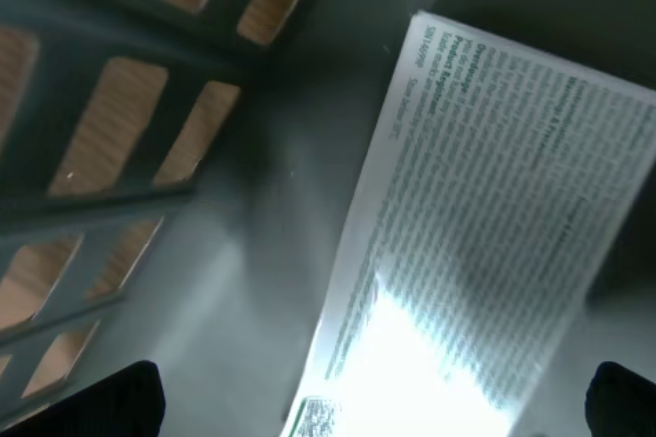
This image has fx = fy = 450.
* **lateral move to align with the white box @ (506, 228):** right: 3 centimeters
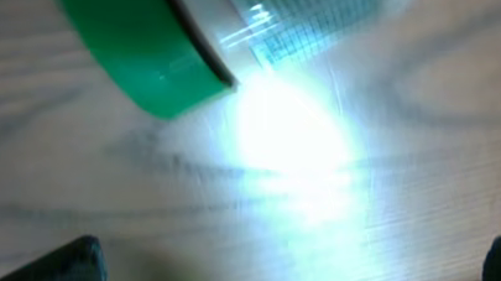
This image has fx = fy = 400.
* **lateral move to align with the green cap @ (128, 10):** left: 3 centimeters
